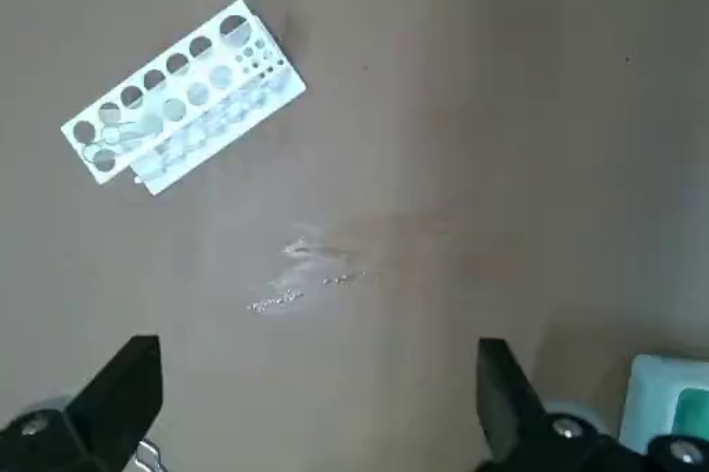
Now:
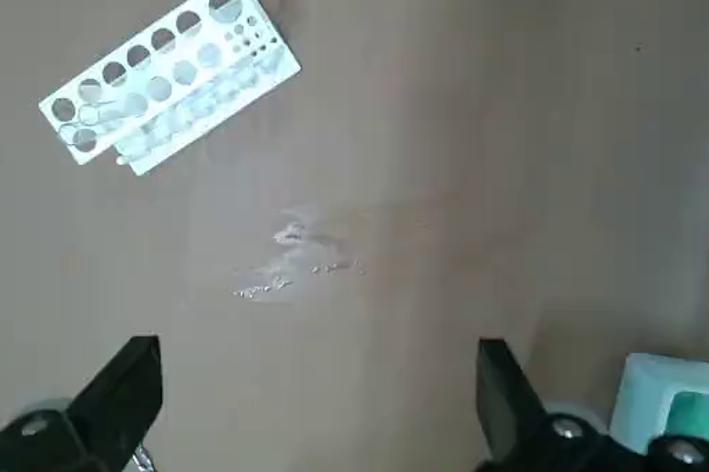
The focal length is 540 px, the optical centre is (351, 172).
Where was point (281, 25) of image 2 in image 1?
[287, 48]
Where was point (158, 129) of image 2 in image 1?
[172, 149]
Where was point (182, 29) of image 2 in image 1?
[195, 54]
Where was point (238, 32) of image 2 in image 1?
[247, 55]
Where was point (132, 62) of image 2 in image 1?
[148, 86]
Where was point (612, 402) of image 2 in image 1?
[622, 403]
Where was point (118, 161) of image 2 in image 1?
[135, 180]
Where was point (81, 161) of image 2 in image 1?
[100, 180]
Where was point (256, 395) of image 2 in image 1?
[271, 407]
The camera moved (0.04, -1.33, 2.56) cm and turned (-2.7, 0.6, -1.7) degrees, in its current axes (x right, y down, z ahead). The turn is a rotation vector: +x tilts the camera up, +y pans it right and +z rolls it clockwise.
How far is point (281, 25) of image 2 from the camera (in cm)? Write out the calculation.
In image 1: (287, 48)
Lens distortion: small
Without the rotation = (287, 48) rotated by (2.7, -0.6, 1.7) degrees = (285, 19)
Parallax in y = 19 - 25 = -6 px, too small to triangulate
Depth ~ 57.3 cm
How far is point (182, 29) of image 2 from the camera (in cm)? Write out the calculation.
In image 1: (195, 54)
Lens distortion: small
Without the rotation = (195, 54) rotated by (2.7, -0.6, 1.7) degrees = (191, 22)
Parallax in x = 191 - 182 = 9 px, too small to triangulate
Depth ~ 49.3 cm
